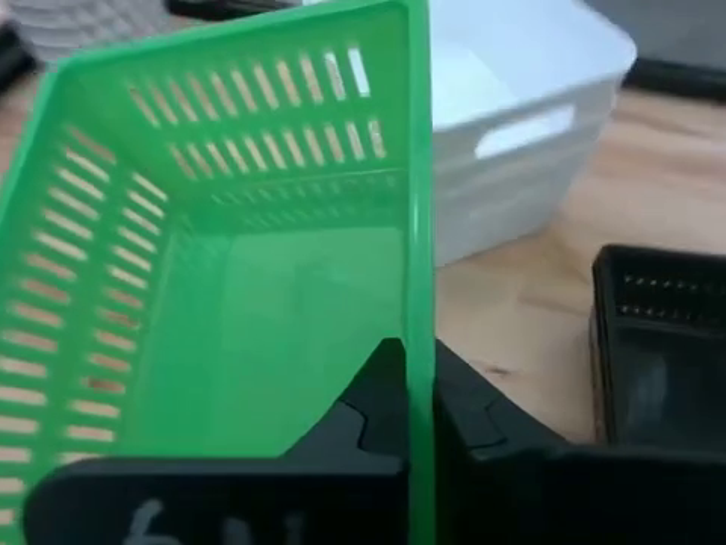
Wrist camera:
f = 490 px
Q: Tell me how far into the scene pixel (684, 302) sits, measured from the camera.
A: 11.8 inches.
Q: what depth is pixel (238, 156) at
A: 7.5 inches.
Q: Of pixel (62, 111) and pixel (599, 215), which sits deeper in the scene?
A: Pixel (599, 215).
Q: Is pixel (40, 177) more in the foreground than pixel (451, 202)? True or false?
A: True.
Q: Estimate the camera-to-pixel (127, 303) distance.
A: 7.2 inches.
